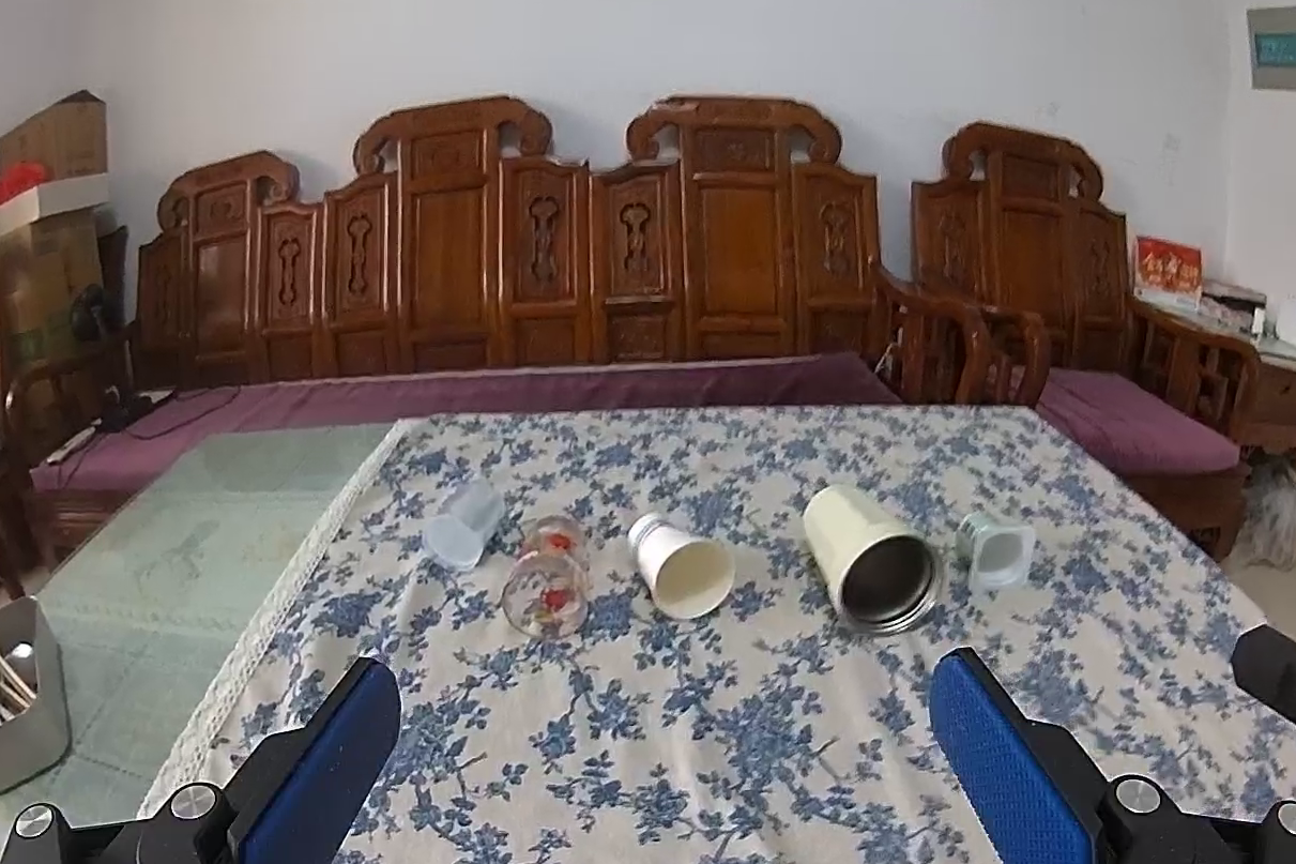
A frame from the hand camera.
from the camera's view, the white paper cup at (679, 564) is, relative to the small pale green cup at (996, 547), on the left.
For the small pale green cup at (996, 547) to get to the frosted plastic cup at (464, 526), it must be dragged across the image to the left.
